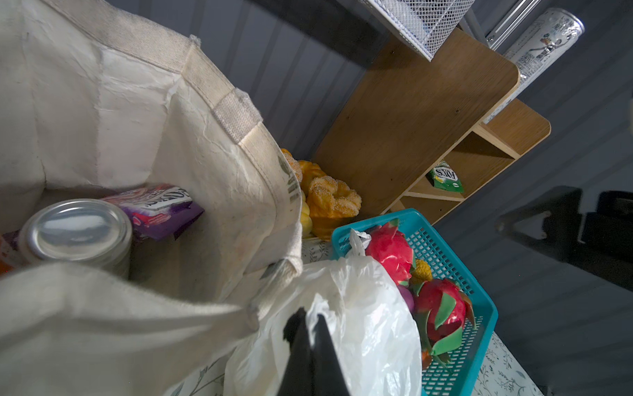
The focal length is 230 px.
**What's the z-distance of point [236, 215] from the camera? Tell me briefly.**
239 mm from the camera.

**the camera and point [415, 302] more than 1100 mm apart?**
no

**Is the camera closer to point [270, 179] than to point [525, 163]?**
yes

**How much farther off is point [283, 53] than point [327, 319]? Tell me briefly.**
Depth difference is 236 mm.

